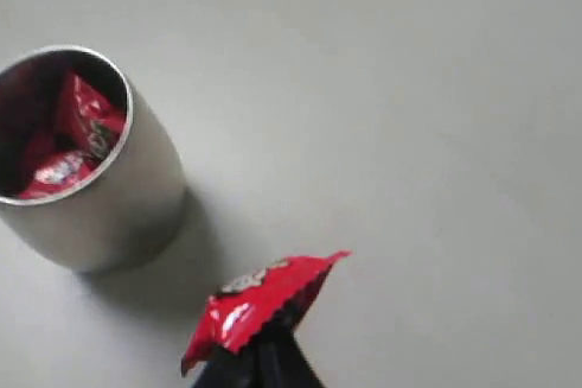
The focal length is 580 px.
### How should the red candy at <65, 169> be displaced, using the camera's left/right, up/down and forward/back directions, so that it sits where the small steel cup at <113, 220> is? Report lengths in inches.
right by 0.7 in, down by 0.8 in, back by 0.1 in

### From this view, does the small steel cup appear wider than 1.5 in?
1) No
2) Yes
2) Yes

